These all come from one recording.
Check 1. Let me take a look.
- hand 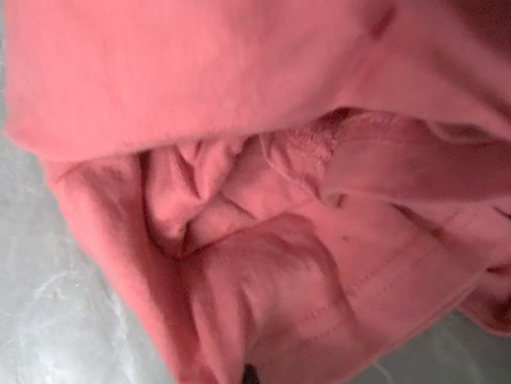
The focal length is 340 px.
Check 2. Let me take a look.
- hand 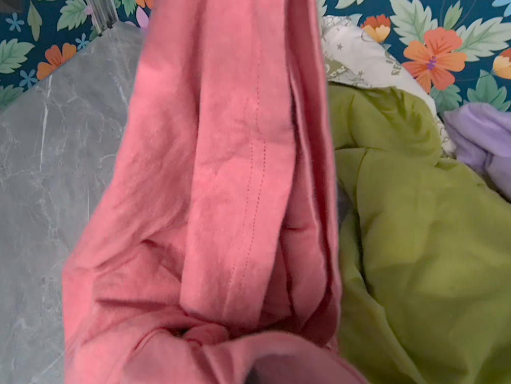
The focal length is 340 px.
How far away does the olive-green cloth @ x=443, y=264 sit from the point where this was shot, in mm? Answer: Approx. 255 mm.
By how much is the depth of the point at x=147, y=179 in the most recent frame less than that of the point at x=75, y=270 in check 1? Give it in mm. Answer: 20 mm.
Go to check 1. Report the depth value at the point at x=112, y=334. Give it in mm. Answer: Approx. 140 mm.
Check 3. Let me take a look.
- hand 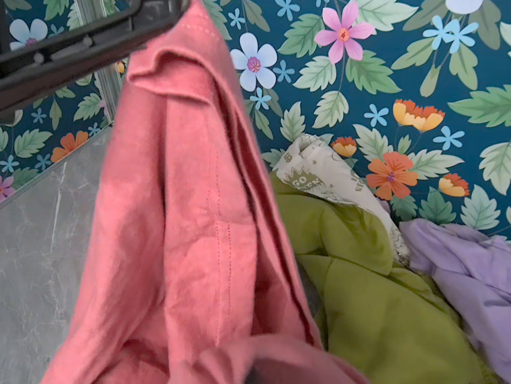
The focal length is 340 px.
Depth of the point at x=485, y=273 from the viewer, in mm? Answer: Approx. 396 mm.
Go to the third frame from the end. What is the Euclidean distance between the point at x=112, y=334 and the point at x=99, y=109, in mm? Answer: Approx. 93 mm.
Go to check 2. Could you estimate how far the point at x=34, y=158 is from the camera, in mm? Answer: Approx. 457 mm.
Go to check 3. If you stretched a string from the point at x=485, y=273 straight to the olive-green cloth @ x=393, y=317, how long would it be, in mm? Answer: Approx. 128 mm.
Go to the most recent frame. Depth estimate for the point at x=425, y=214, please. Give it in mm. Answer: Approx. 554 mm.
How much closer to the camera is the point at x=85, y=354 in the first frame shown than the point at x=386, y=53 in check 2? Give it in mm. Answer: 269 mm.
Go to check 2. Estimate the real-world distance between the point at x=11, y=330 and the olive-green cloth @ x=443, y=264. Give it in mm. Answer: Approx. 399 mm.
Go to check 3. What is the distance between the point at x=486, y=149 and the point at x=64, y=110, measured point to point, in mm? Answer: Approx. 745 mm.
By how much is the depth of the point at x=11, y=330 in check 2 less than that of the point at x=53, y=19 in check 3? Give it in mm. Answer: 267 mm.
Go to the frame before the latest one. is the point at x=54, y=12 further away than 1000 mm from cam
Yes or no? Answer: No.
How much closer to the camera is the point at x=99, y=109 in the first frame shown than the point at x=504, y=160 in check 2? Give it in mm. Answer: 239 mm.
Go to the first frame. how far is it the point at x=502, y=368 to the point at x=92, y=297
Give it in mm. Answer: Approx. 177 mm.
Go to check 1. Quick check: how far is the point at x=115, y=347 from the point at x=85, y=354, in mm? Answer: Approx. 13 mm.
